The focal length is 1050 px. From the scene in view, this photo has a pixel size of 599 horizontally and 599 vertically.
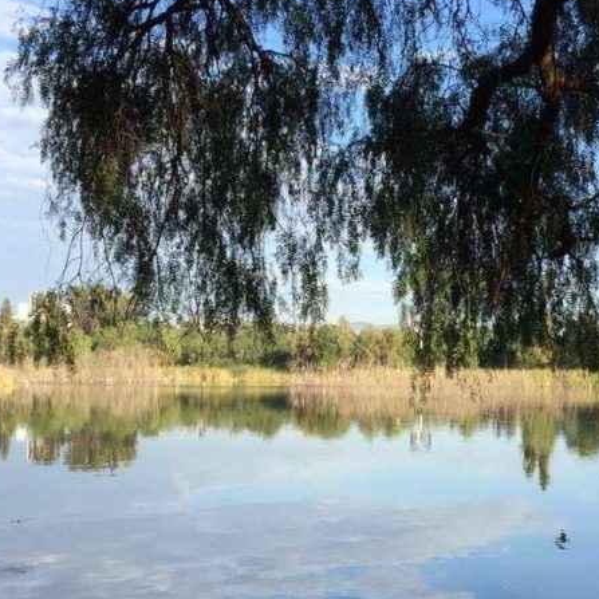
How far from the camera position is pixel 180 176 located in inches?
109

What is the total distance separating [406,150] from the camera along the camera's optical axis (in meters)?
3.07

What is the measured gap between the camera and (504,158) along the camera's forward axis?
3023 millimetres

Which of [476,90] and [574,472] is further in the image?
[574,472]

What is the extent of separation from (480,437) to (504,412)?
5830mm

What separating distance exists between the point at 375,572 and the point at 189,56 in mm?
5283

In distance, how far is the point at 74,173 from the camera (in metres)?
2.72

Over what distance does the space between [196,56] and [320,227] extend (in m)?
0.59

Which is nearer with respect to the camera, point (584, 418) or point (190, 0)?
point (190, 0)

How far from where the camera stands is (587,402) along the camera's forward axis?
26755 millimetres

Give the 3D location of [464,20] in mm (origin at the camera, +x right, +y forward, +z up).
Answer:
(492, 3137, 832)

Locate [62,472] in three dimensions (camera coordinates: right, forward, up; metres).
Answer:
(-2.93, 12.88, -2.14)

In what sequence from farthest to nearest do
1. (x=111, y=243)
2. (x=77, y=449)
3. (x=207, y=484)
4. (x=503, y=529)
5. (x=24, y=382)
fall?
(x=24, y=382)
(x=77, y=449)
(x=207, y=484)
(x=503, y=529)
(x=111, y=243)

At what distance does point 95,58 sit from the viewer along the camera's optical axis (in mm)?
2761

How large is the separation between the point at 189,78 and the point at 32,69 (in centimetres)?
41

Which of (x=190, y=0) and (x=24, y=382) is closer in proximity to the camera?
(x=190, y=0)

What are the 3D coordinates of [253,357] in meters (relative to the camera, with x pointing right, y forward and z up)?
(-0.14, 3.21, -0.18)

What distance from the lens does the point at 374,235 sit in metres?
3.16

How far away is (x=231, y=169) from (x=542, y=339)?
1.10 m

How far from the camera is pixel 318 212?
9.99ft

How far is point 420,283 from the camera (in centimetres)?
319

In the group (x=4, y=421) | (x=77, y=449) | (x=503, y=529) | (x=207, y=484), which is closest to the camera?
(x=503, y=529)

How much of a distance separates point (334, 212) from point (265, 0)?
2.06 feet
